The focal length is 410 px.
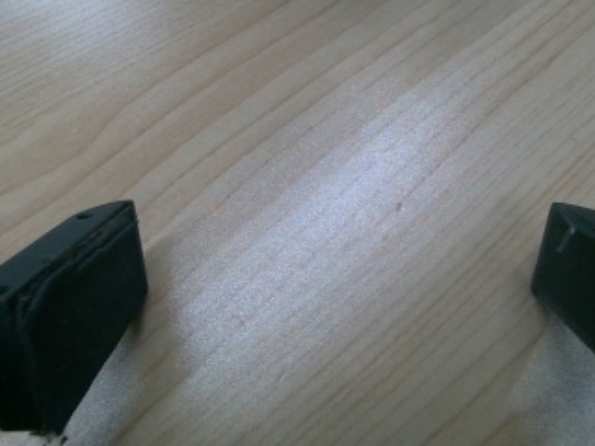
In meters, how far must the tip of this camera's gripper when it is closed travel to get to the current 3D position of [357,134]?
0.027

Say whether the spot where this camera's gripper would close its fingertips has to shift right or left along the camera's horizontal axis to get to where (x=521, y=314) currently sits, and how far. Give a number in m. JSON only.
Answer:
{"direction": "right", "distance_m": 0.039}

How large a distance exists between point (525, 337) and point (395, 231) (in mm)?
39

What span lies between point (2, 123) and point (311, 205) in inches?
3.59

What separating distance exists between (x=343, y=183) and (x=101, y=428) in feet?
0.261

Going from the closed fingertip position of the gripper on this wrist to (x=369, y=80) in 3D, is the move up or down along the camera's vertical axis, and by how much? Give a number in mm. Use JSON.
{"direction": "up", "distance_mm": 45}

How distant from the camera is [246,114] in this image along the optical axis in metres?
0.118

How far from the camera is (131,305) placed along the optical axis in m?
0.084

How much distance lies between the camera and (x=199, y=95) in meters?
0.120

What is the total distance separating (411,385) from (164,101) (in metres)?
0.101

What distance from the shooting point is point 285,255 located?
101 millimetres

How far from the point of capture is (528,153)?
11.1cm

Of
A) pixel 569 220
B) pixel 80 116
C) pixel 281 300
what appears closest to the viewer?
pixel 569 220

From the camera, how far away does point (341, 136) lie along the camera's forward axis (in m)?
0.114

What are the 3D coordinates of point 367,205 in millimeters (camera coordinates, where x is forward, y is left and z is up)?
(106, -18, 5)

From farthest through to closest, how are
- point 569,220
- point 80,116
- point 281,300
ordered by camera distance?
1. point 80,116
2. point 281,300
3. point 569,220

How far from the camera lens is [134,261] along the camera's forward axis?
0.083 m

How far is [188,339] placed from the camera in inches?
3.68

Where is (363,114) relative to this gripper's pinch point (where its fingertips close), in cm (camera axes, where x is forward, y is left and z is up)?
(0.6, -0.5, 3.4)

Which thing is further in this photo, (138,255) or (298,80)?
(298,80)

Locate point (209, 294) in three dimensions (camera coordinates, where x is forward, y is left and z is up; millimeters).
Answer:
(97, 21, -17)

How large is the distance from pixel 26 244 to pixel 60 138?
3.2cm

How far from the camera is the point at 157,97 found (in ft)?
0.394

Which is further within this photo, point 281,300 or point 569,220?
point 281,300

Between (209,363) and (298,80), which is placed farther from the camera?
(298,80)

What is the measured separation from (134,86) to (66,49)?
0.091 ft

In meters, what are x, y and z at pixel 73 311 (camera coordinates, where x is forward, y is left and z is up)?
(0.064, 0.035, -0.014)
